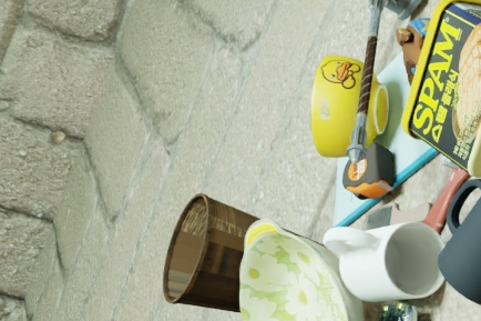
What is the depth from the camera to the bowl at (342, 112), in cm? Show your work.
Edge pixels: (343, 56), (343, 157)
Actual size across the view ≈ 11.5 cm
Apparent size = 157 − 56 = 101 px
Focal length ≈ 1020 px
Distance = focal length × actual size ÷ apparent size = 1020 × 11.5 ÷ 101 = 116.1 cm
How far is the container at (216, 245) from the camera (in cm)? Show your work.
Edge pixels: (208, 196), (185, 305)
Actual size across the view ≈ 13.3 cm
Apparent size = √((208 − 185)² + (305 − 196)²) = 111 px
Distance = focal length × actual size ÷ apparent size = 1020 × 13.3 ÷ 111 = 122.2 cm
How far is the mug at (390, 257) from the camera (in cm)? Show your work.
Edge pixels: (323, 244), (439, 235)
Actual size across the view ≈ 11.5 cm
Apparent size = √((439 − 323)² + (244 − 235)²) = 116 px
Distance = focal length × actual size ÷ apparent size = 1020 × 11.5 ÷ 116 = 101.1 cm
